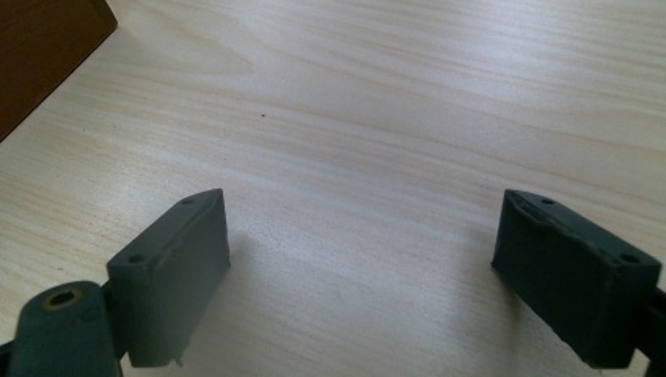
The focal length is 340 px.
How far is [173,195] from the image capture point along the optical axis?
114 millimetres

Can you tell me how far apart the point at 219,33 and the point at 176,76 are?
0.029 metres

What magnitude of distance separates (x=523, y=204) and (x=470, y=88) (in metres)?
0.073

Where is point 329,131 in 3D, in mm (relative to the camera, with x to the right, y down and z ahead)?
(-1, -21, 127)

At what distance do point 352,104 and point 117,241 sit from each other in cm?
9.4

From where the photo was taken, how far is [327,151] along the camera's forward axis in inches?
4.82

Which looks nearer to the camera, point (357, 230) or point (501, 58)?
point (357, 230)

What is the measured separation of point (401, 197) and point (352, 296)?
1.43 inches

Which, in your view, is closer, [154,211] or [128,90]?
[154,211]

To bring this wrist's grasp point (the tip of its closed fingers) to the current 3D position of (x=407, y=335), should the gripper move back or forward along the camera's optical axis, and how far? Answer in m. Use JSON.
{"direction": "back", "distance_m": 0.019}

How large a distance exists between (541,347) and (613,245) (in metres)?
0.045

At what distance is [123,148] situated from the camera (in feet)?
0.404

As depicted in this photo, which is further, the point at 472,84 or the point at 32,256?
the point at 472,84

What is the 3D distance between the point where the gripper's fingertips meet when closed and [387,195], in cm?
1.0

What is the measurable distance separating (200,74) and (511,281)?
0.134 m

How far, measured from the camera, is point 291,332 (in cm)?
9.4

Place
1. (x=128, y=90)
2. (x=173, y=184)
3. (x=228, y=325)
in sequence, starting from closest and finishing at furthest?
1. (x=228, y=325)
2. (x=173, y=184)
3. (x=128, y=90)

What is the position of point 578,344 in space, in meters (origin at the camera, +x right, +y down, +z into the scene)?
(0.047, 0.030, 0.064)

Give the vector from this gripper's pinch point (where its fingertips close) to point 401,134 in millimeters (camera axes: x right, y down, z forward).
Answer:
(17, -26, 13)

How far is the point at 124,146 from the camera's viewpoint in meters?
0.123

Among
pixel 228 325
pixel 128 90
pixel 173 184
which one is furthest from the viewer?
pixel 128 90

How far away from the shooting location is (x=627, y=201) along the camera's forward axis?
0.368 feet

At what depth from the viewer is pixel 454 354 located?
0.091 meters

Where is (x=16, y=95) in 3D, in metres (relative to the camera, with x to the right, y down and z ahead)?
(-0.117, -0.035, 0.126)

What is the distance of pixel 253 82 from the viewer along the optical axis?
138mm

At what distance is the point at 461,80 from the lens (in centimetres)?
13.9

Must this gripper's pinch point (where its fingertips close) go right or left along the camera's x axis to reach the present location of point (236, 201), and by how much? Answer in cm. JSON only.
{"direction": "left", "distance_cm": 4.1}
